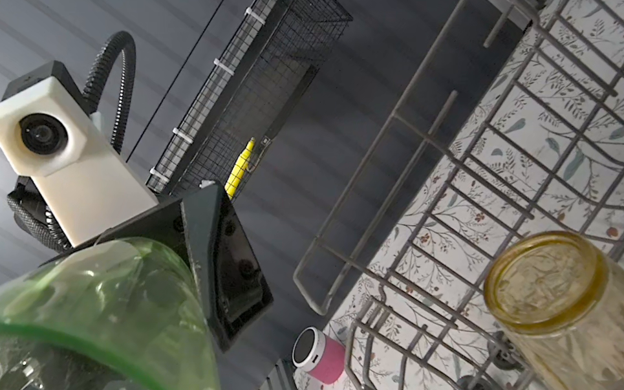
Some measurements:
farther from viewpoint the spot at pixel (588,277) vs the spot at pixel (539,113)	the spot at pixel (539,113)
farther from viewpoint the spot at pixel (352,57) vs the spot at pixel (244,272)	the spot at pixel (352,57)
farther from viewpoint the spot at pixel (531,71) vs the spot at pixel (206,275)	the spot at pixel (531,71)
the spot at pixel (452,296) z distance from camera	576 mm
